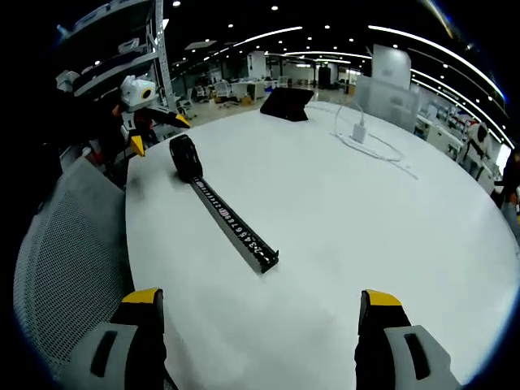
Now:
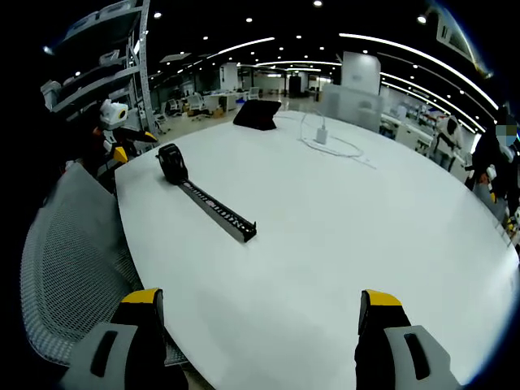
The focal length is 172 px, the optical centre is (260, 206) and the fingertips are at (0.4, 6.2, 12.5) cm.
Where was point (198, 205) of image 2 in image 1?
[208, 206]
